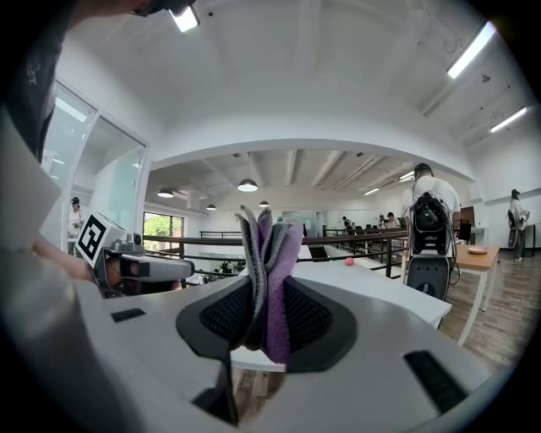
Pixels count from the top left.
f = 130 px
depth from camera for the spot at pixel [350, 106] 1.47 m
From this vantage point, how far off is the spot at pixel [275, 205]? 6.08 m
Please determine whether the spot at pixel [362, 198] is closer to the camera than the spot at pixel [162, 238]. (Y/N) N
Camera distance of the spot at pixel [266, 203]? 6.12 m
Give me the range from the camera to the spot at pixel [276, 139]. 1.44 m
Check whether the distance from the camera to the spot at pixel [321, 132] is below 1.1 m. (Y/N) N
